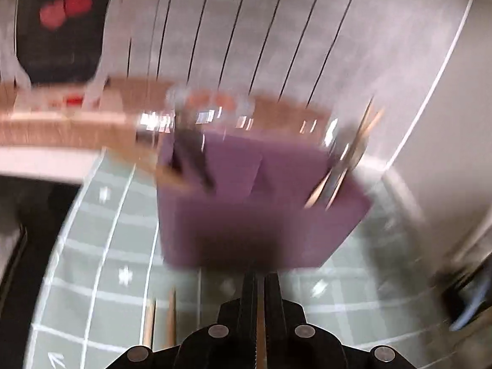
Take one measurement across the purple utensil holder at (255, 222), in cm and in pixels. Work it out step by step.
Physical span: about 12.8 cm
Opposite edges: (260, 270), (266, 141)
Apparent span = sqrt((266 - 260)^2 + (270 - 141)^2) = 129 px
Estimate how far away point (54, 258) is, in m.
0.195
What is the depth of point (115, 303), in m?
0.197
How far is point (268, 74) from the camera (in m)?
0.294
